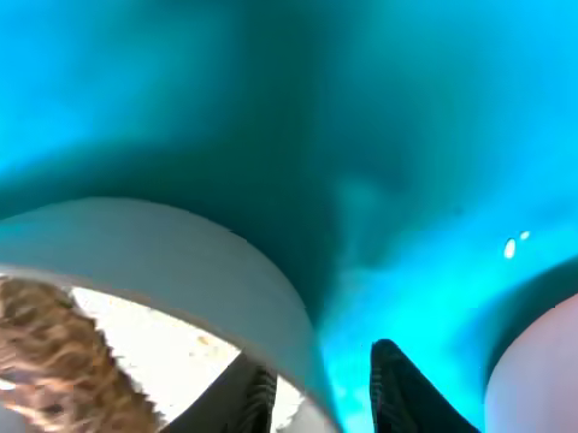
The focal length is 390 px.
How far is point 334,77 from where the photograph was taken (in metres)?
0.086

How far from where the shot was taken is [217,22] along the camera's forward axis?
83mm

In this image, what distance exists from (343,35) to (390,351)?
6.9 centimetres

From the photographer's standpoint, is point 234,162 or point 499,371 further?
point 499,371

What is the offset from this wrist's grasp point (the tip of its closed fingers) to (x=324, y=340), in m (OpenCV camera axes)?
(0.003, 0.005, 0.028)

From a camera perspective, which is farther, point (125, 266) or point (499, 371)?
point (499, 371)

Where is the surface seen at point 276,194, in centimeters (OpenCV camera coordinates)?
(-0.3, -0.6, 10.1)

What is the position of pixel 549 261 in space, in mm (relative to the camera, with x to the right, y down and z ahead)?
(74, 13, 104)

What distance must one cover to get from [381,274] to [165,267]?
2.32 inches

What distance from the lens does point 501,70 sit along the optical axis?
0.082m

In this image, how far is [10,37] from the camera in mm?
88

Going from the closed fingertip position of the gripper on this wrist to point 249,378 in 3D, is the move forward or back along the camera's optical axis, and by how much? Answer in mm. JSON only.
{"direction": "back", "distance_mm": 17}

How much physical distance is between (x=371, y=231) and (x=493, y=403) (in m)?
0.069

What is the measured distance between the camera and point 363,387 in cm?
13.1

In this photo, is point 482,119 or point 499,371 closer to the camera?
point 482,119

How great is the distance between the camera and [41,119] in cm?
9.6

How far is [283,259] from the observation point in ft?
0.360

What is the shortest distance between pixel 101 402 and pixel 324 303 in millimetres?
70

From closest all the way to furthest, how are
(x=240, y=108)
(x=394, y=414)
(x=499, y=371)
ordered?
(x=394, y=414)
(x=240, y=108)
(x=499, y=371)

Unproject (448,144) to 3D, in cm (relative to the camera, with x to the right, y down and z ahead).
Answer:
(3.8, -1.7, 9.1)

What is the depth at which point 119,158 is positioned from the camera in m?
0.099

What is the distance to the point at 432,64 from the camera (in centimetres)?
8.3

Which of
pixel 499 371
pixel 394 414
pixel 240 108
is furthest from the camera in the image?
pixel 499 371

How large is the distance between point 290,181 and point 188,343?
5.7 cm

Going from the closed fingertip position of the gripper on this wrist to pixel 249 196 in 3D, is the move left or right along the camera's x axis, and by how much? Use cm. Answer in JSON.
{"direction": "left", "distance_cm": 1.8}

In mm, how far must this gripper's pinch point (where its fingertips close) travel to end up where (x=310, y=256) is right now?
27

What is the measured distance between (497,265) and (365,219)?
0.041m
